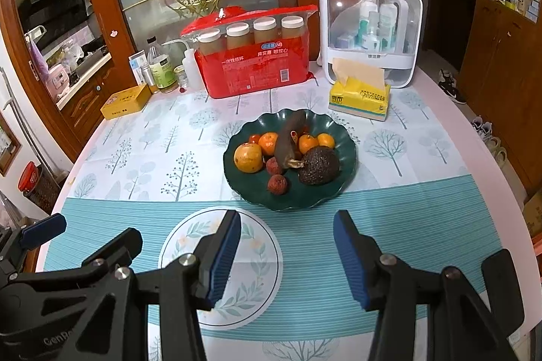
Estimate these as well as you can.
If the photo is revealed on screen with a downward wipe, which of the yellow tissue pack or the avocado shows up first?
the yellow tissue pack
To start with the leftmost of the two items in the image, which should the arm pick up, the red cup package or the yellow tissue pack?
the red cup package
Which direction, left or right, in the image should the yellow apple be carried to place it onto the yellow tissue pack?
right
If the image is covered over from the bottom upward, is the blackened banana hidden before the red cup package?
yes
